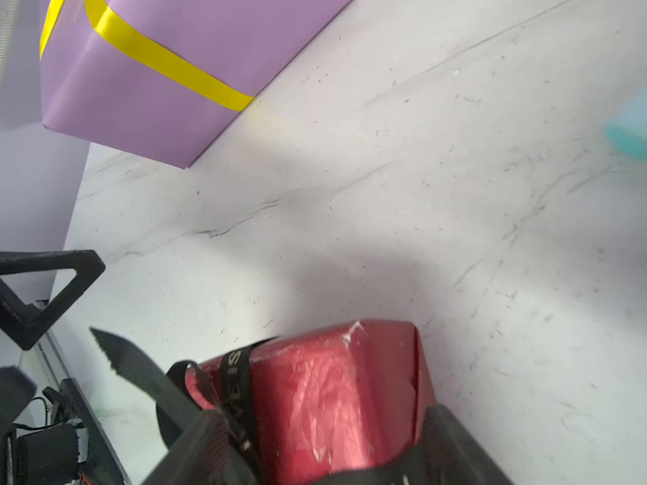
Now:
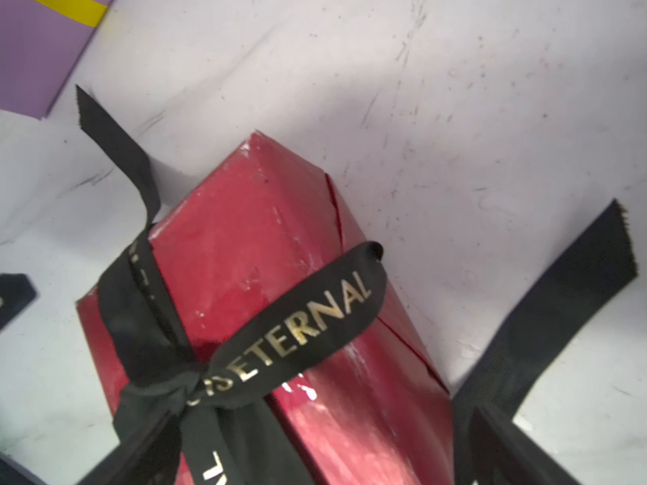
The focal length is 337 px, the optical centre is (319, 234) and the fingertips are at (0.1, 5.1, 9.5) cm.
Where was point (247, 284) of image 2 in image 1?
[318, 450]
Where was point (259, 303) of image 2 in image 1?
[324, 474]
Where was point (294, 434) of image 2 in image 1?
out of view
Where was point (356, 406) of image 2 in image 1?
out of view
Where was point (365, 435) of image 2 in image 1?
out of view
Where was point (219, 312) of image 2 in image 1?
[291, 460]
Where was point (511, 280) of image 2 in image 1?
out of view
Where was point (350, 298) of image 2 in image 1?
out of view
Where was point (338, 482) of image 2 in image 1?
out of view
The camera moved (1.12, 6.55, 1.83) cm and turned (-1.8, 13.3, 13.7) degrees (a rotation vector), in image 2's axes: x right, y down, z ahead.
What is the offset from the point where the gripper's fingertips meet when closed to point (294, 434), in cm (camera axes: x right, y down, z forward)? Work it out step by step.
In image 1: out of view, so can't triangulate
Depth ≈ 12.0 cm
Right of the camera ≈ -0.9 cm
Down from the camera ≈ 6.7 cm
From the fingertips = (right, down, depth) - fingertips = (-0.9, 6.7, 12.0) - (0.1, 5.1, 9.5) = (-1.0, 1.6, 2.5) cm
Would closing now pinch that exact spot? no
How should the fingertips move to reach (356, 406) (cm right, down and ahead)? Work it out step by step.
In image 1: out of view, so can't triangulate
Depth ≈ 11.1 cm
Right of the camera ≈ 1.2 cm
Down from the camera ≈ 5.3 cm
From the fingertips = (right, down, depth) - fingertips = (1.2, 5.3, 11.1) - (0.1, 5.1, 9.5) = (1.1, 0.2, 1.6) cm
Would closing now pinch that exact spot? maybe
